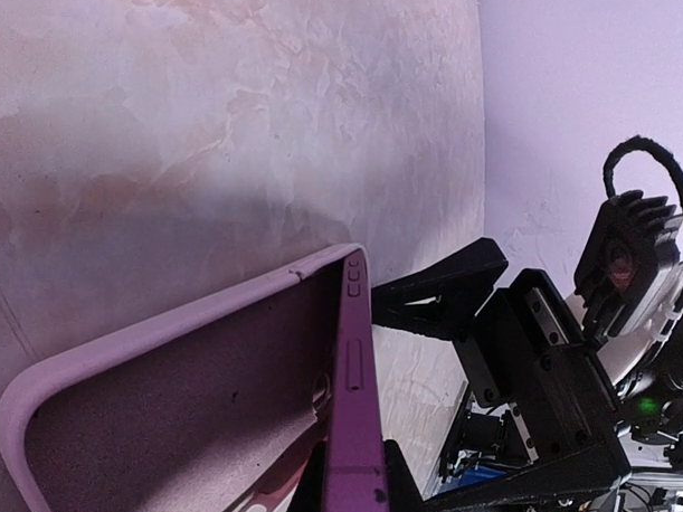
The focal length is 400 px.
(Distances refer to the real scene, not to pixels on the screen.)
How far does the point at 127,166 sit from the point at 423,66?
24.6 cm

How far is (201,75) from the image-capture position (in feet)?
0.303

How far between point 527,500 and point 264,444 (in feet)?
0.340

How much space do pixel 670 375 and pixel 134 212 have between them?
26.8cm

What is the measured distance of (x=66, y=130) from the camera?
0.204 feet

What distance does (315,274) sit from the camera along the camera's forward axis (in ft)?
0.463

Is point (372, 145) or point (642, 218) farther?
point (372, 145)

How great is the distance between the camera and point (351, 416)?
7.2cm

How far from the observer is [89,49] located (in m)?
0.063

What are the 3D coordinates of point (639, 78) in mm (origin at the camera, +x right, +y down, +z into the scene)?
(506, -305, 489)

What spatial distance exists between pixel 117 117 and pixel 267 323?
7.5cm

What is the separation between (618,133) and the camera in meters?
0.533

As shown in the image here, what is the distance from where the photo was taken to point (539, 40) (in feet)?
1.822

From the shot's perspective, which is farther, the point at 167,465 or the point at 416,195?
the point at 416,195

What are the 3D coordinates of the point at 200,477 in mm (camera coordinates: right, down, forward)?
(-42, 65, 98)

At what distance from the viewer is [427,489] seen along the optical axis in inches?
17.33

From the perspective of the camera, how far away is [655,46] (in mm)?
457

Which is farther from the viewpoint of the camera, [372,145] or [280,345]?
[372,145]

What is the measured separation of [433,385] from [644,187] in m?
0.517

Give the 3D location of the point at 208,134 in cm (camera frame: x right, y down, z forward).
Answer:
(-3.5, -3.2, 9.8)

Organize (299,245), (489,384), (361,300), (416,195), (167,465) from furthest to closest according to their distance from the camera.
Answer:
(416,195), (489,384), (299,245), (361,300), (167,465)

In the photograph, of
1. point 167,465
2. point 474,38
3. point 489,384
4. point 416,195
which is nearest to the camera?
point 167,465

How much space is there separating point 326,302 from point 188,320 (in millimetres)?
67
